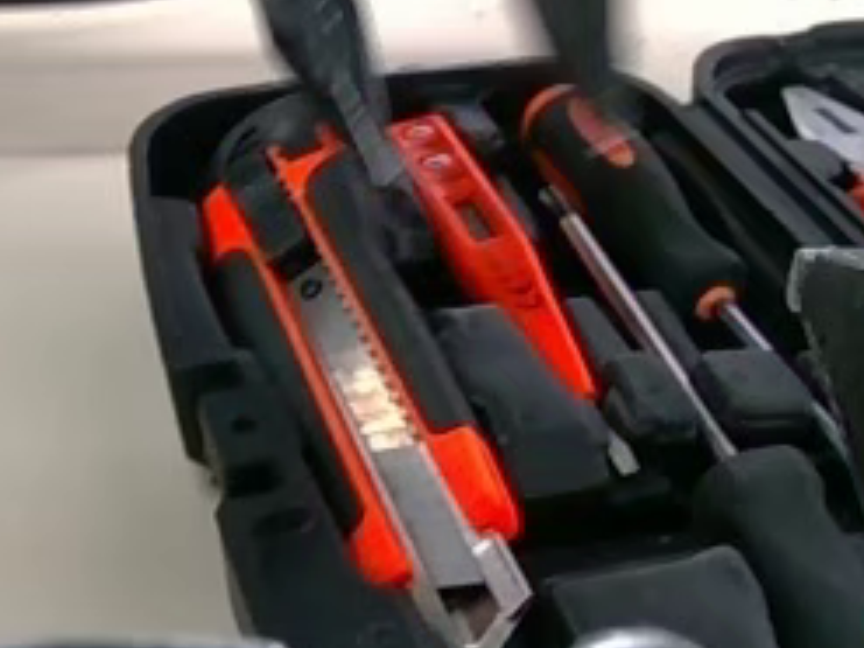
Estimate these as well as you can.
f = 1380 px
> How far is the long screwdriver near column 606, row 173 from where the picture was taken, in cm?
The long screwdriver near column 606, row 173 sits 31.8 cm from the camera.
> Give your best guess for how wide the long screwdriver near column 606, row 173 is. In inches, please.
The real width of the long screwdriver near column 606, row 173 is roughly 0.8 in.
